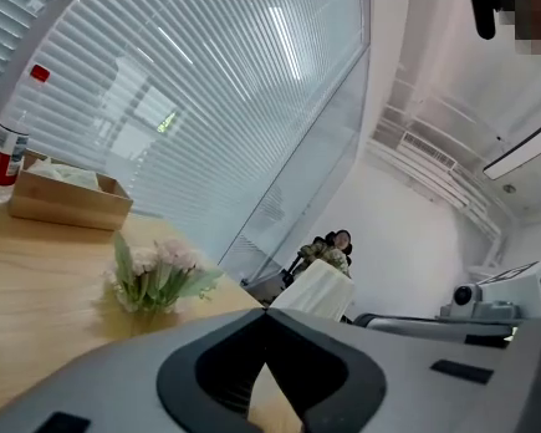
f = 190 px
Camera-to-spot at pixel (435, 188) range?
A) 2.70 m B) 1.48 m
A) 2.70 m
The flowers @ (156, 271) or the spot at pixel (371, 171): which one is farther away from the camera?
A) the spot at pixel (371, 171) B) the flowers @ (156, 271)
A) the spot at pixel (371, 171)
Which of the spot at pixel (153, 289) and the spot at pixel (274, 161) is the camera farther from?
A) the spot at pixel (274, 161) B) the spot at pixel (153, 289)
A) the spot at pixel (274, 161)
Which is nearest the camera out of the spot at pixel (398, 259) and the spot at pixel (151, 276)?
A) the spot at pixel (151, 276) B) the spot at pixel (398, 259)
A) the spot at pixel (151, 276)
